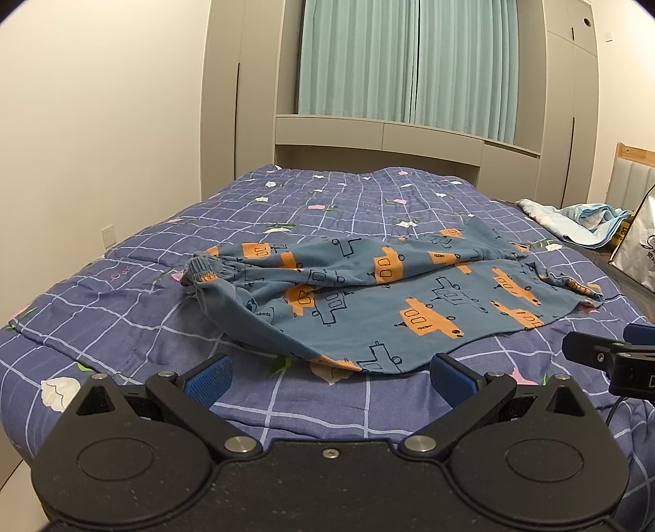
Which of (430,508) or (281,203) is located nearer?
(430,508)

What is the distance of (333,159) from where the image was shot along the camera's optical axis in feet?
6.588

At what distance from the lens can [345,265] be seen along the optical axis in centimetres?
41.5

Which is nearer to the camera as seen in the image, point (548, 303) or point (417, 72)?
point (548, 303)

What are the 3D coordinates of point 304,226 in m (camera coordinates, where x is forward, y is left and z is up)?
(0.598, 0.053, 0.109)

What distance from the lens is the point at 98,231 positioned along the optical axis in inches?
43.66

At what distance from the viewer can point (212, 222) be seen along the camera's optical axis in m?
0.605

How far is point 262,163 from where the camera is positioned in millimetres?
1899

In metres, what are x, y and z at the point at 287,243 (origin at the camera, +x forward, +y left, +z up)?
(0.504, 0.073, 0.063)

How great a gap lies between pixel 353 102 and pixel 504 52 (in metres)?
1.407

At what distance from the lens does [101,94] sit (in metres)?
0.888

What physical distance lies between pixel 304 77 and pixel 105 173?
1.656m

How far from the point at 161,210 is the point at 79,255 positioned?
66.7 centimetres

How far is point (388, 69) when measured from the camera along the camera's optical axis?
192.0 cm

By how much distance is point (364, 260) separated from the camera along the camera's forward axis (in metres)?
0.407

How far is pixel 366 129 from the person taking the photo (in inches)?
69.50

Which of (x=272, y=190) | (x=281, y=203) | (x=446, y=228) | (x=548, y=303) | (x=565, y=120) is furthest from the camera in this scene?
(x=565, y=120)

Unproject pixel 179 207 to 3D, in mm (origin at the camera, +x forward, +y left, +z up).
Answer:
(1776, 978, 481)

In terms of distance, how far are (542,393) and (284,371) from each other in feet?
0.652

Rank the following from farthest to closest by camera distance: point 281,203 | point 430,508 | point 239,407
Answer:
point 281,203
point 239,407
point 430,508

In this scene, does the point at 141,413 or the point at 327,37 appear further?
the point at 327,37

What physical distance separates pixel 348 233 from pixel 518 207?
1.161 m

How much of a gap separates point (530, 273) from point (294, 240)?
0.407 m
